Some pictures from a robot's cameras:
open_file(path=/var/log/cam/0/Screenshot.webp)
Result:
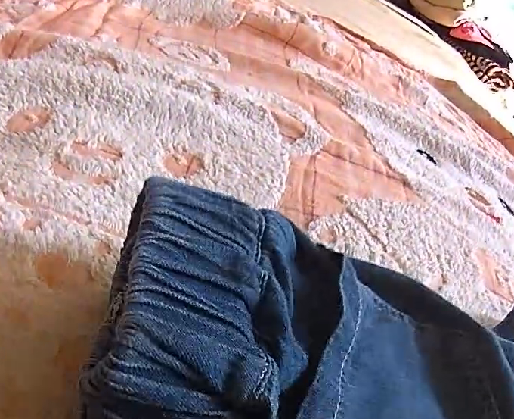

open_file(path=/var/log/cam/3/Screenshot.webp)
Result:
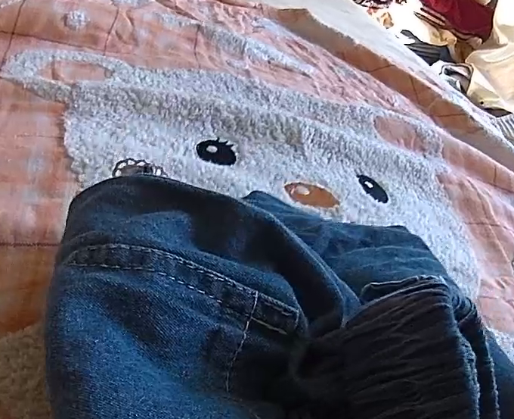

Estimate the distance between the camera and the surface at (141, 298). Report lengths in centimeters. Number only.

10.8

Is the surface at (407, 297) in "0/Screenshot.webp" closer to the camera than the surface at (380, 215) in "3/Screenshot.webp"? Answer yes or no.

Yes.

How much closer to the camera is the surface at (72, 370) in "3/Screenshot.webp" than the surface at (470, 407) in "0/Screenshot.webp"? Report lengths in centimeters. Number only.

8.2

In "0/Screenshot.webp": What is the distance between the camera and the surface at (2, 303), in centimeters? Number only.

14.4

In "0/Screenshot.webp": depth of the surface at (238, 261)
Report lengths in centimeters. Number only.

13.1

